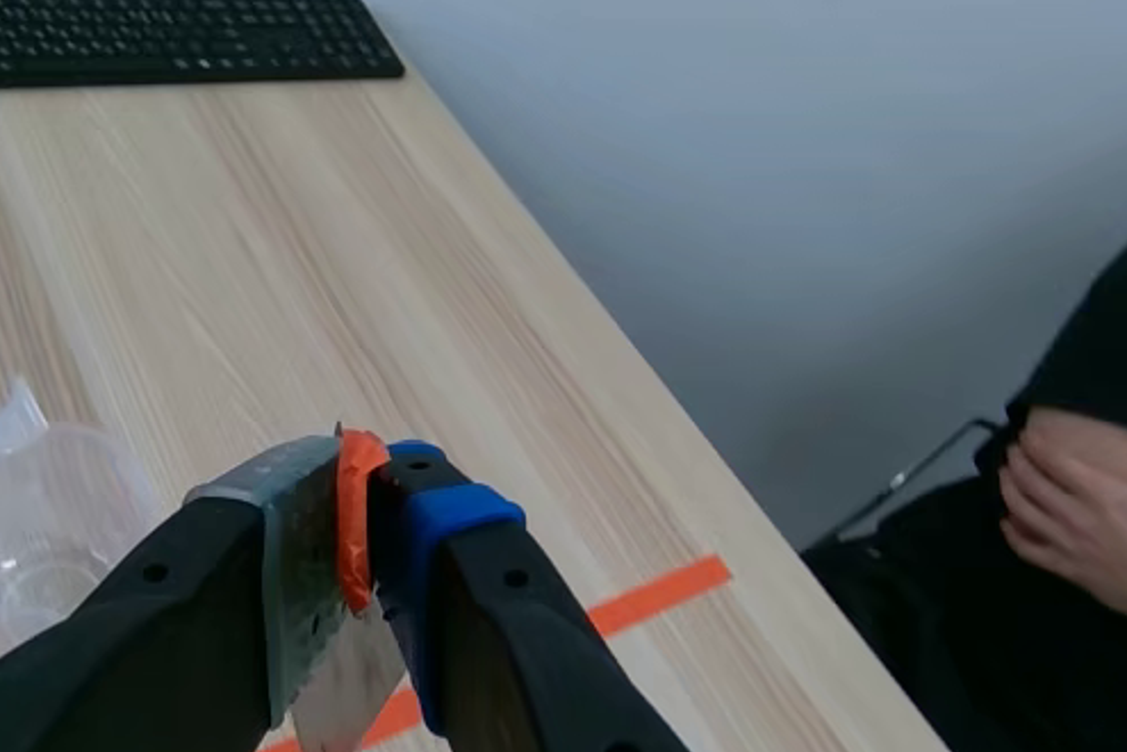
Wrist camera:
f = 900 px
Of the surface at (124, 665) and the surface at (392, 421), the surface at (392, 421) is lower.
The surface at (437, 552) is 13.6 inches above the tabletop.
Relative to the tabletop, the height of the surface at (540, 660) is 14.2 inches.
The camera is 16.8 inches above the tabletop.
